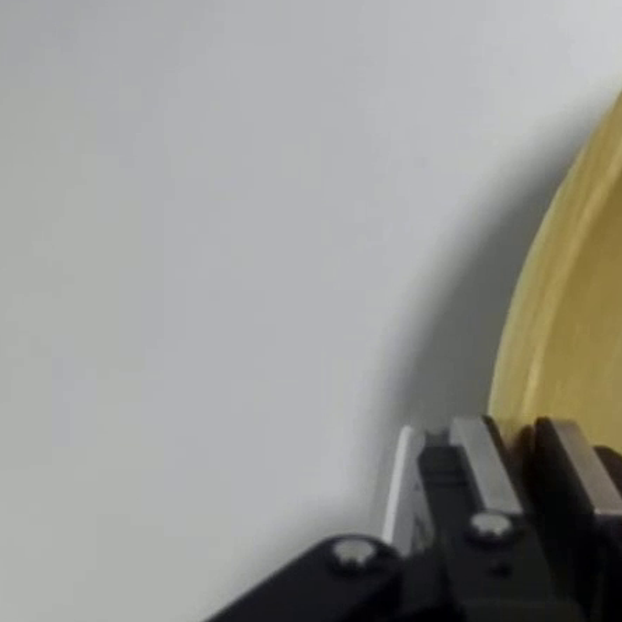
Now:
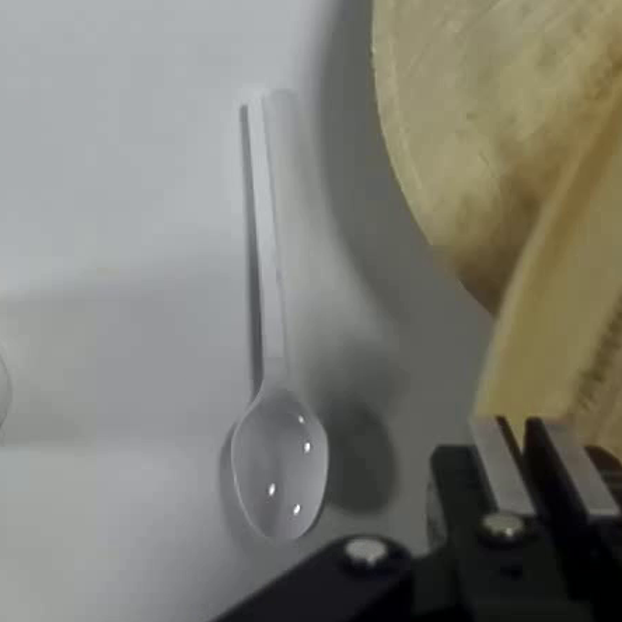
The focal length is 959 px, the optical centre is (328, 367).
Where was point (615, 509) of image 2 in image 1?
on the gripper
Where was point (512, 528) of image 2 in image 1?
on the gripper
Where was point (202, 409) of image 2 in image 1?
out of view
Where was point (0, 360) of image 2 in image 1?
out of view
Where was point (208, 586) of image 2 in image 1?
out of view
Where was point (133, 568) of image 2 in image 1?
out of view
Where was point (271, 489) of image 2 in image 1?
out of view
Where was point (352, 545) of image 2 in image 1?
on the gripper
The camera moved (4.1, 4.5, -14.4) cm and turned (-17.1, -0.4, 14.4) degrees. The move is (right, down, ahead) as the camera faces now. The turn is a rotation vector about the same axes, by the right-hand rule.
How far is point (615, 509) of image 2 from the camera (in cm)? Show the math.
Same point in image 1: it moves with the camera, so can't triangulate
Estimated depth ~ 13.4 cm
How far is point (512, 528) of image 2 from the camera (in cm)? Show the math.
Same point in image 1: it moves with the camera, so can't triangulate
Estimated depth ~ 12.3 cm
